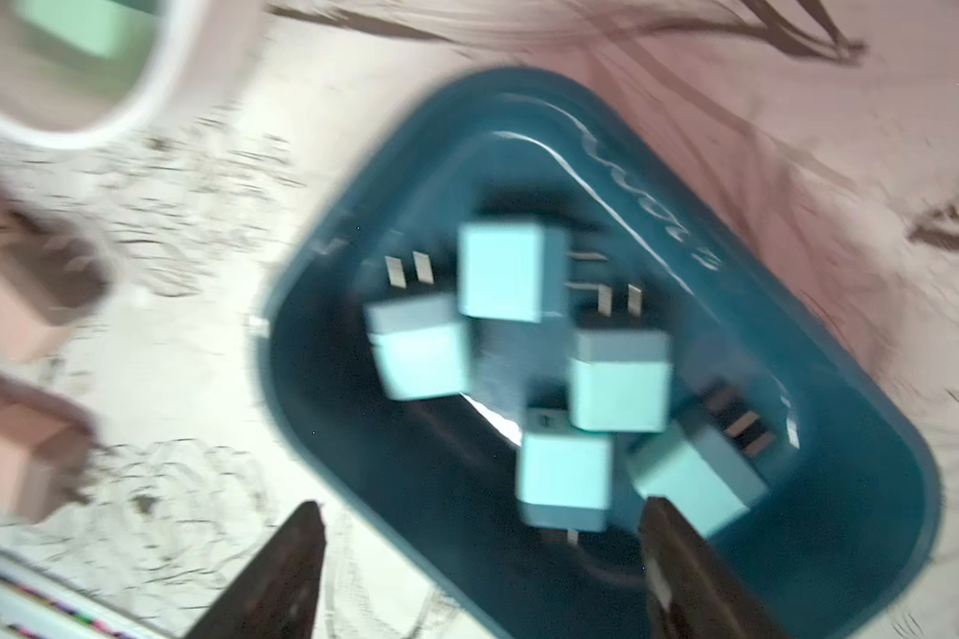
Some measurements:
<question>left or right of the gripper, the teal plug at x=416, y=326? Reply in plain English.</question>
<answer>To line up with the teal plug at x=416, y=326, the gripper must shift left.</answer>
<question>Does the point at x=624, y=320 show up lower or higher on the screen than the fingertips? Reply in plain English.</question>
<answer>The point at x=624, y=320 is higher in the photo.</answer>
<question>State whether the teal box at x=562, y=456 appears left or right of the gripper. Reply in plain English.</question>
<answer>In this image, the teal box at x=562, y=456 sits on the gripper's right.</answer>
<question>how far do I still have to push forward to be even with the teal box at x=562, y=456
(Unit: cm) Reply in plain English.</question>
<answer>The approach-axis offset between the TCP and the teal box at x=562, y=456 is 10 cm.</answer>
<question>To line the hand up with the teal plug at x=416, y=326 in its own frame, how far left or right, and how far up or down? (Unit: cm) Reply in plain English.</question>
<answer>Aligning the claw with the teal plug at x=416, y=326 in the end effector's frame takes 3 cm to the left and 3 cm down.</answer>
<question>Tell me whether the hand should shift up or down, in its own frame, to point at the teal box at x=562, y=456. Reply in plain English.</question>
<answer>For pointing at the teal box at x=562, y=456, the required vertical shift in gripper coordinates is down.</answer>
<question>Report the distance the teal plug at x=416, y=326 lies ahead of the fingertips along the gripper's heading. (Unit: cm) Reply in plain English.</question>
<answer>Along where the gripper points, the separation between its tips and the teal plug at x=416, y=326 is 11 cm.</answer>
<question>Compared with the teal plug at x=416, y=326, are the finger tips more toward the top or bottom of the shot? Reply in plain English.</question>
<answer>The finger tips are nearer the bottom of the shot than the teal plug at x=416, y=326.</answer>
